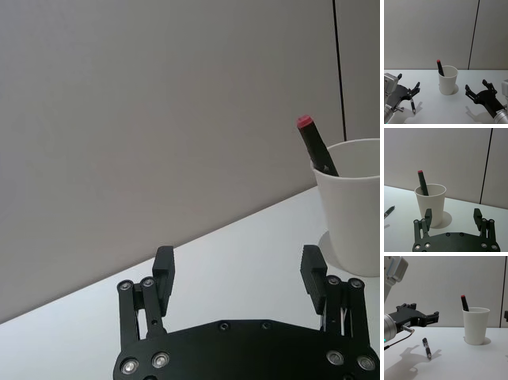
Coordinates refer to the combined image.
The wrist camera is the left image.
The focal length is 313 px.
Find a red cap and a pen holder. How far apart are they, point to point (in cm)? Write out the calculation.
Red cap: at (305, 122), depth: about 25.4 cm
Pen holder: at (366, 209), depth: about 25.2 cm
Gap in the image plane: about 8.7 cm
Depth gap = 25.4 - 25.2 = 0.2 cm
Total distance = sqrt(gap in the image plane^2 + depth gap^2) = sqrt(8.7^2 + 0.2^2) = 8.7 cm
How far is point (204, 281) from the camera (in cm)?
34.9
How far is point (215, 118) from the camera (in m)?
0.392
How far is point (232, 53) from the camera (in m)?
0.373
